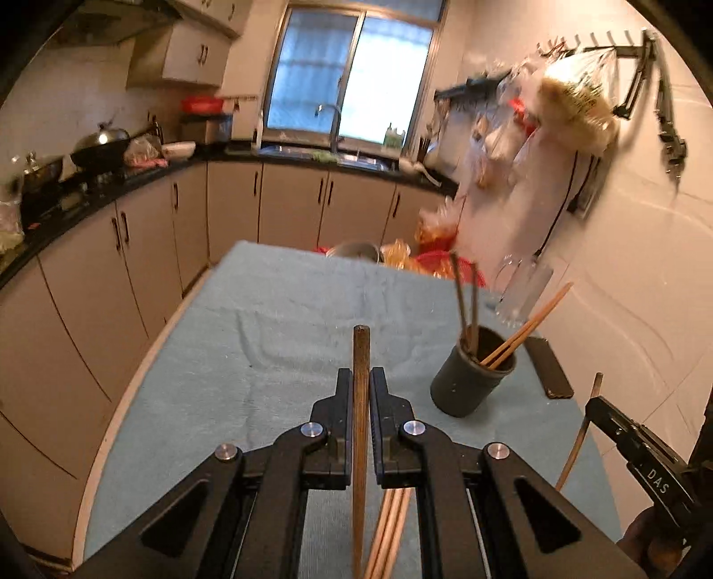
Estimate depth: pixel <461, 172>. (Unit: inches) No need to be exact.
50

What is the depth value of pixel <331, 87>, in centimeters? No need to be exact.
151

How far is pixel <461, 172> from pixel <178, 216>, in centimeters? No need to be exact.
150

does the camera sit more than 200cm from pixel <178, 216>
no

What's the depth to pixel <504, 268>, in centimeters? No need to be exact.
84

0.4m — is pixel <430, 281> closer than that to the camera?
no

